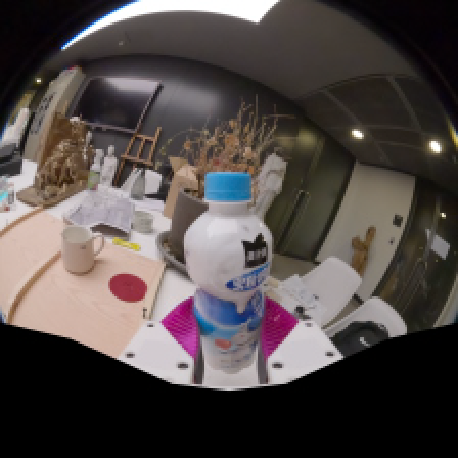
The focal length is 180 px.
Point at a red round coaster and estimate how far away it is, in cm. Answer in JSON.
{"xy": [129, 289], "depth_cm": 32.2}
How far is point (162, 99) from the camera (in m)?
1.909
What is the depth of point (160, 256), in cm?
50.4
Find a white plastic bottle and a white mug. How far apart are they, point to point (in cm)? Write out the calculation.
White plastic bottle: pixel (227, 248), depth ≈ 8.4 cm
White mug: pixel (78, 254), depth ≈ 25.9 cm
Offset in the image plane ≈ 31.1 cm
Depth offset = 25.9 - 8.4 = 17.5 cm
Total distance = sqrt(offset in the image plane^2 + depth offset^2) = sqrt(31.1^2 + 17.5^2) = 35.7 cm
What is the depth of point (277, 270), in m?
2.717
